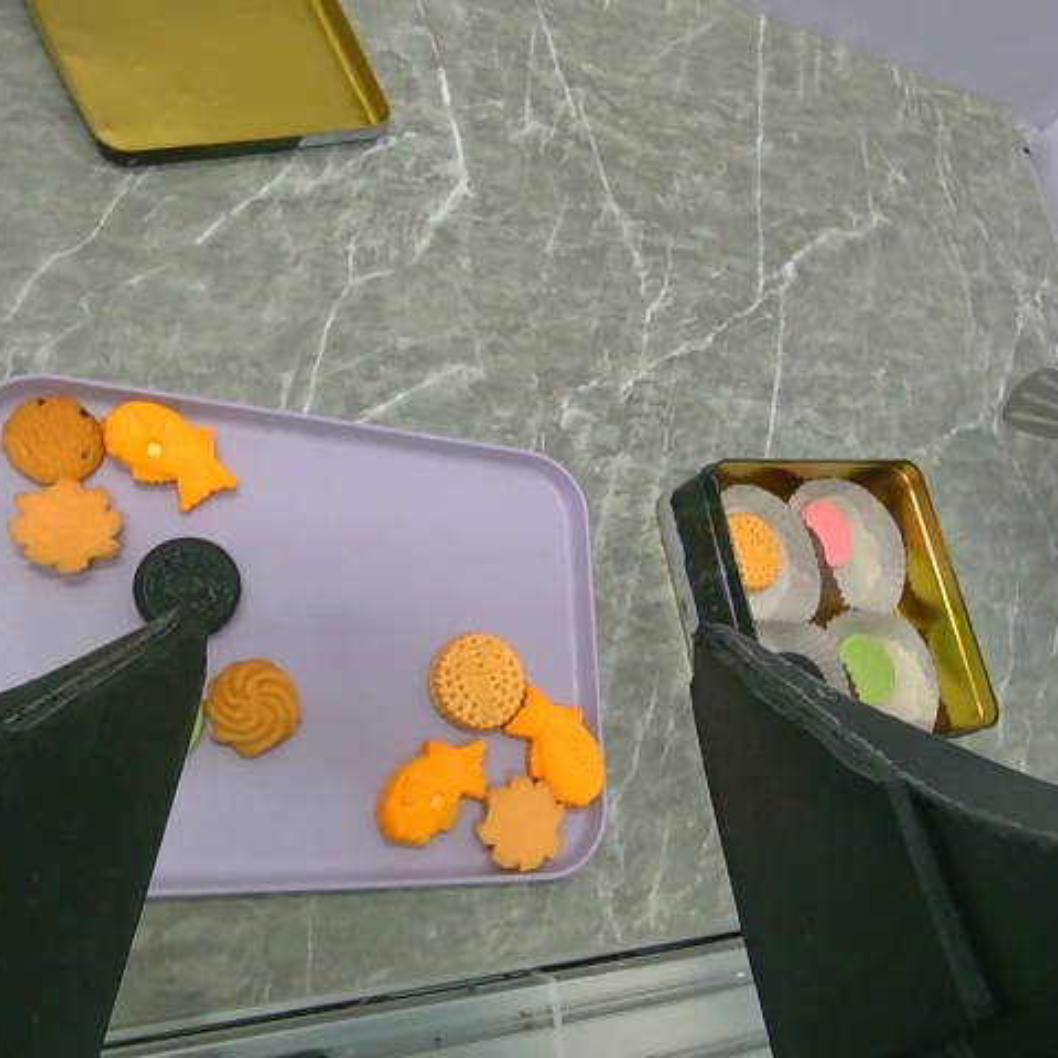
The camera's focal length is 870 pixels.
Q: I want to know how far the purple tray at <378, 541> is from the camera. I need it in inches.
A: 17.1
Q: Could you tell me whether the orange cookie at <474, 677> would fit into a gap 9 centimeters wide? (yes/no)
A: Yes.
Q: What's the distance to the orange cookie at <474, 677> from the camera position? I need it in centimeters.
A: 42.1
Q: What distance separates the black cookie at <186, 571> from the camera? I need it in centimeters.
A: 37.9
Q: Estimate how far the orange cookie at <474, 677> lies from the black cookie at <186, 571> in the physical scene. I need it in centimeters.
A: 14.4
